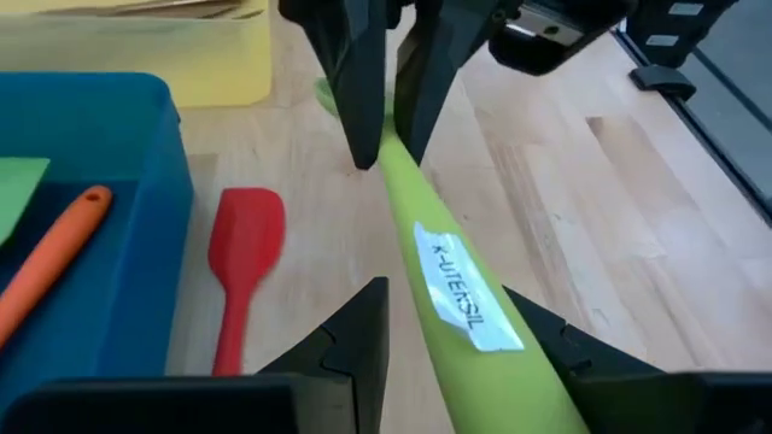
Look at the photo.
<question>Sideways and up-down adjustment to point the claw at the blue tray near (121, 133)? [cm] A rough figure will do.</question>
<answer>left 16, up 3</answer>
<question>Which way is the red spatula near (245, 246) from the fingertips, left or right, and how far? [cm] A rough figure will do.</question>
<answer>left 9</answer>
<question>How far is the blue tray near (121, 133) from me, looking through this camera? [cm] A rough figure will do.</question>
<answer>21</answer>
<question>Along the approach vector, what's the offset from the TCP to the red spatula near (245, 246)? [cm] A rough figure will do.</question>
<answer>10</answer>
